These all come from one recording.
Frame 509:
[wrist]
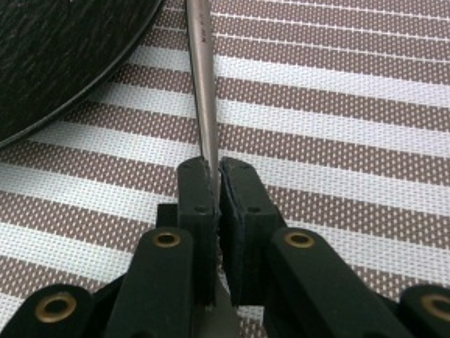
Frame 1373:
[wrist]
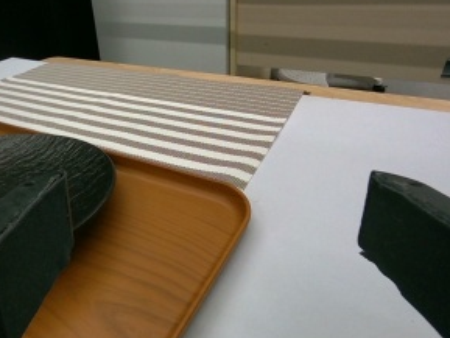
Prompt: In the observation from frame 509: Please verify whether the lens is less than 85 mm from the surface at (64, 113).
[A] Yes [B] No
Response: B

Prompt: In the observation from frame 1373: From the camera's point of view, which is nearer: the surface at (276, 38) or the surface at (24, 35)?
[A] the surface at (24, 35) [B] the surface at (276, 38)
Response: A

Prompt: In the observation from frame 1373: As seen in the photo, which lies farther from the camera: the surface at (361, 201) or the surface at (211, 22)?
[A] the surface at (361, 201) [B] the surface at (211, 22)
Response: B

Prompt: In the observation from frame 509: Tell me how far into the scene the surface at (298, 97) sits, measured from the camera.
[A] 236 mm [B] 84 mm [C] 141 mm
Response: C

